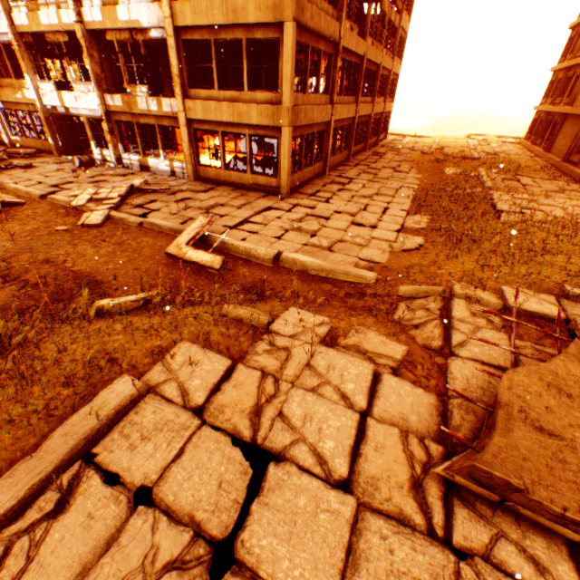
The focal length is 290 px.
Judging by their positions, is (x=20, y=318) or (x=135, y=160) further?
(x=135, y=160)

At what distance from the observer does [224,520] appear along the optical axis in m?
2.42

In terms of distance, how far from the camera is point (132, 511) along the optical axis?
245cm

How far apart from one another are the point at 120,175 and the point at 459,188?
53.4 ft

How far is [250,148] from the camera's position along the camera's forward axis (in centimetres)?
1229

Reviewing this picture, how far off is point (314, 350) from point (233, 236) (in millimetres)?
5916

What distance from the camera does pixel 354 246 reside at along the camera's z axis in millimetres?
8789

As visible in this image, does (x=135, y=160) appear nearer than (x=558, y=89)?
Yes

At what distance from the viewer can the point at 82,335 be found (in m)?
4.24

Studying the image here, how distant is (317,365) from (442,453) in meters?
1.62

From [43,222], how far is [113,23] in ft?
30.0

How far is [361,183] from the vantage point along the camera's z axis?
15.1 meters

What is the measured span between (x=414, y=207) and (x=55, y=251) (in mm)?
12643

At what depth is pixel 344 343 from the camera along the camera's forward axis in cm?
430

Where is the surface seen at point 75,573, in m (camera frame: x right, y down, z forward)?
(-1.56, 2.06, 2.11)

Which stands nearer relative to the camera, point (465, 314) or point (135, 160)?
point (465, 314)

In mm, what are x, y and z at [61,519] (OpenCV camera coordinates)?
(-1856, 1863, 2352)

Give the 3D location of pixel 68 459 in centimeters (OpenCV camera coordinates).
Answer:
(-208, 159, 272)

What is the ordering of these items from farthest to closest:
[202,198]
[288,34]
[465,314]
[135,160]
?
[135,160], [202,198], [288,34], [465,314]

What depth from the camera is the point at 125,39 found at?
1223 centimetres

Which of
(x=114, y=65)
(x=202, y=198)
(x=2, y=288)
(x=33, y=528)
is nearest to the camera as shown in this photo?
(x=33, y=528)

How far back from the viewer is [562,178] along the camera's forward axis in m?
17.4

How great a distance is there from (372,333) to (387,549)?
2662mm
